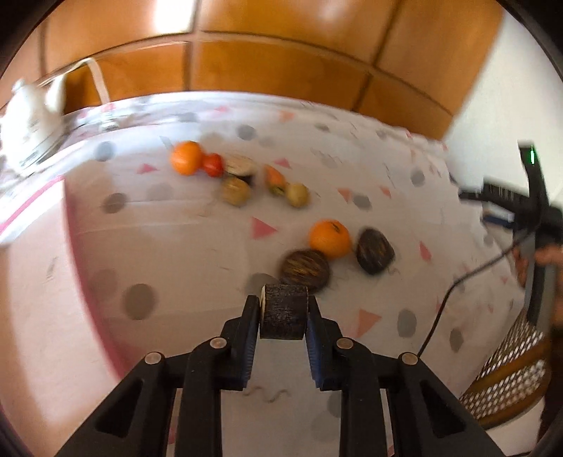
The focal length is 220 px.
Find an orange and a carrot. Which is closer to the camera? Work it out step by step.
Orange: at (330, 238), depth: about 18.9 cm
Carrot: at (273, 176), depth: about 24.7 cm
Comparison: 18.9 < 24.7
Closer to the camera: orange
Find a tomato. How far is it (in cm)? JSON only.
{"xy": [213, 165], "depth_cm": 22.7}
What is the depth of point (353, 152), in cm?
33.2
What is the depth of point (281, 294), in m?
0.109
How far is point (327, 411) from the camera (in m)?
0.126
